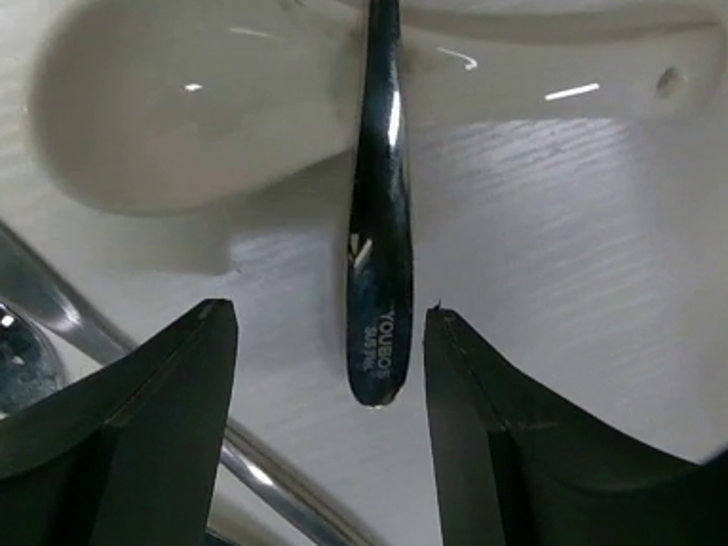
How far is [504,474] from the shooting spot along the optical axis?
72mm

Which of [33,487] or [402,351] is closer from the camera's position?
[33,487]

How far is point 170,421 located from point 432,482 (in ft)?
0.378

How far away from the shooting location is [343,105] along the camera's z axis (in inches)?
5.48

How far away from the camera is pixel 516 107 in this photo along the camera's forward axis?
0.151 metres

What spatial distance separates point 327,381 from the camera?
0.589 ft

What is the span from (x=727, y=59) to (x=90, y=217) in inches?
5.37

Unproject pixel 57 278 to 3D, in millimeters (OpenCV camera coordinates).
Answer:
(-62, 1, 151)

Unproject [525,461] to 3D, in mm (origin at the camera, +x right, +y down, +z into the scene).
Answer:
(15, 18, 72)

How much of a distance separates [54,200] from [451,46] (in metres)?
0.082

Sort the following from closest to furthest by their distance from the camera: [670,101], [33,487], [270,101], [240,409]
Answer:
[33,487], [270,101], [670,101], [240,409]

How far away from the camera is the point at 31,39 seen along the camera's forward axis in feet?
0.418

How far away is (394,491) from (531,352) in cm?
5.4

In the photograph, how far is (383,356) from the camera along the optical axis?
16.5cm

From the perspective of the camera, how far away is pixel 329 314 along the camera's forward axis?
0.170 metres

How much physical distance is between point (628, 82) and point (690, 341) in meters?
0.080

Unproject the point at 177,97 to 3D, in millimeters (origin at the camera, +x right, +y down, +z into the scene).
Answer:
(-31, -30, 124)

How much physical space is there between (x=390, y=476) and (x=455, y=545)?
0.095 metres

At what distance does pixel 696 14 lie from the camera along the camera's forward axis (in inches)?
5.94

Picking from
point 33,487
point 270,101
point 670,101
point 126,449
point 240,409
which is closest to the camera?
point 33,487

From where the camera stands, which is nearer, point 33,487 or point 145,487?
point 33,487

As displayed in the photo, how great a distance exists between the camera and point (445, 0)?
5.47 inches
